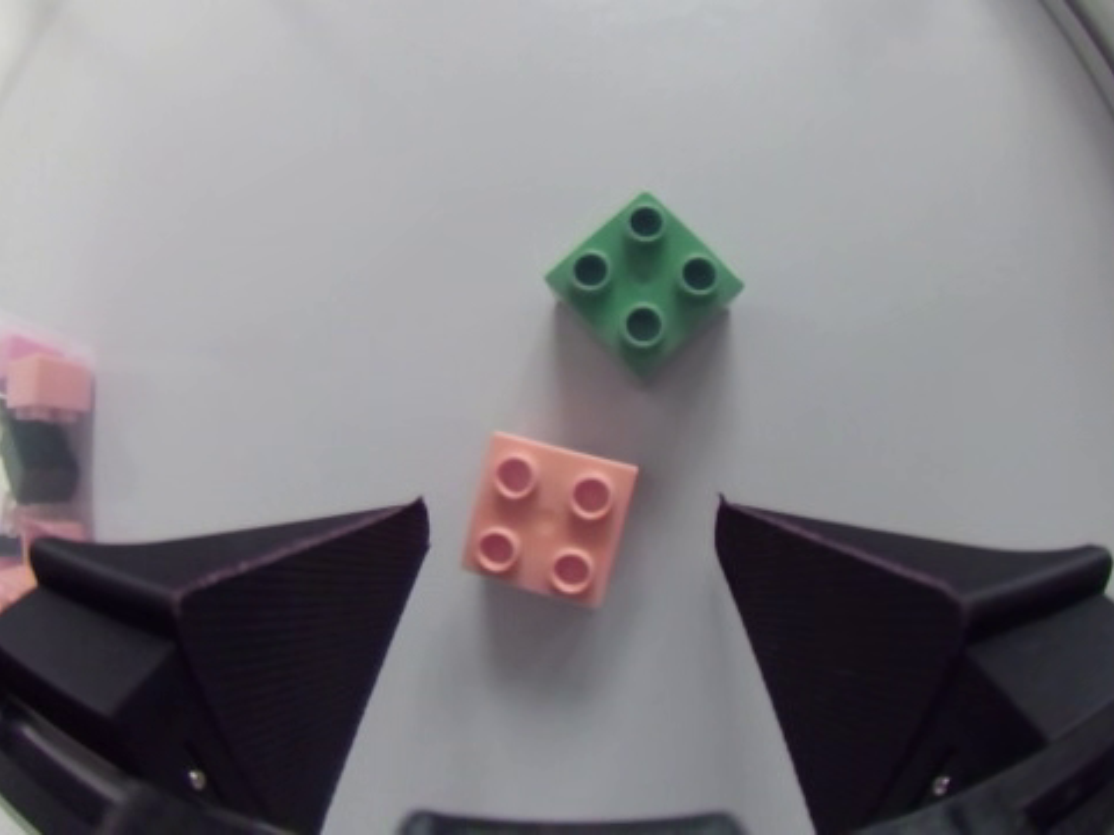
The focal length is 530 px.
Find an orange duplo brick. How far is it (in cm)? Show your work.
Position in the image: (553, 520)
Endpoints: (476, 501), (620, 538)
Size in the image = √((620 − 476)² + (538 − 501)²) = 149 px
True size ≈ 3.0 cm
Depth = focal length × true size / size in the image = 530 × 3.0 / 149 = 10.7 cm
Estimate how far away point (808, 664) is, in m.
0.067
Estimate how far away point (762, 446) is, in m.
0.121
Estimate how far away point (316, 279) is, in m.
0.141
